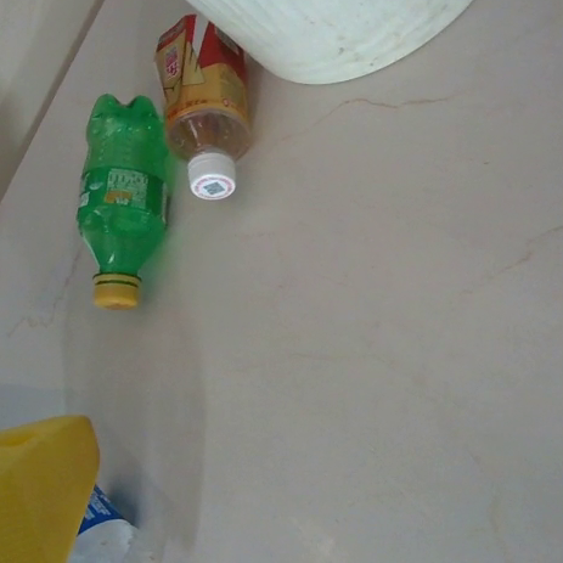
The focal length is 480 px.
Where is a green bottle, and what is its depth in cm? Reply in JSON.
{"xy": [124, 195], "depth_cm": 33.3}
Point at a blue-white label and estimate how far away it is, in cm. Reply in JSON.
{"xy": [100, 511], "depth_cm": 28.3}
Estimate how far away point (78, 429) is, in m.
0.09
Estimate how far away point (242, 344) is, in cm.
30.3
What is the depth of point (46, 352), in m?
0.41
